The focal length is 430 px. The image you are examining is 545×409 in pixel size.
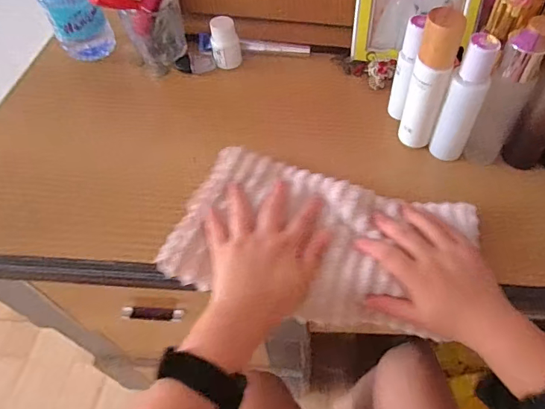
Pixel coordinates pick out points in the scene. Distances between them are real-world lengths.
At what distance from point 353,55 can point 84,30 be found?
0.356 m

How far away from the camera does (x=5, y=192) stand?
53.0cm

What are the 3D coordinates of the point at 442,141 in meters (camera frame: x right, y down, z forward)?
(0.206, -0.075, 0.491)

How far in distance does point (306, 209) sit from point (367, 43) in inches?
11.09

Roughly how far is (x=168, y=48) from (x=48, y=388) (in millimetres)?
899

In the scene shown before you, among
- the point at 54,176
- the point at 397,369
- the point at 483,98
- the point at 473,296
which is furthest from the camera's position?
the point at 397,369

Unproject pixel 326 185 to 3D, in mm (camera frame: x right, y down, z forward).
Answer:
(61, -22, 474)

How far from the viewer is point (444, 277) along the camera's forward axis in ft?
1.284

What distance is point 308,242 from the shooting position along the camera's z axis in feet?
1.419

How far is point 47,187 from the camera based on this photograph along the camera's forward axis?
0.549 m

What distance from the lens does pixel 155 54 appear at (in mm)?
609

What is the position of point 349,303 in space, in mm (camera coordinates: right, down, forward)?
(76, 93, 420)

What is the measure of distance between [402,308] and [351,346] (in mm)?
685

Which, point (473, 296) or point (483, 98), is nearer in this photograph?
point (473, 296)

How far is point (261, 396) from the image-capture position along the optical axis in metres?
0.674

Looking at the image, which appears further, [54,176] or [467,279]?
[54,176]

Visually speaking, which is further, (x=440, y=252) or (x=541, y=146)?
(x=541, y=146)

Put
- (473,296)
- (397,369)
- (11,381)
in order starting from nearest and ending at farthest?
(473,296) < (397,369) < (11,381)

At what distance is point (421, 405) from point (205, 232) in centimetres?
38.2

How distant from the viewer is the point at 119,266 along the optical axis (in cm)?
49.1

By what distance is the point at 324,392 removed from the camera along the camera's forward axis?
1.015 metres

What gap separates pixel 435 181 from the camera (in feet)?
2.114

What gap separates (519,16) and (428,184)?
305 mm
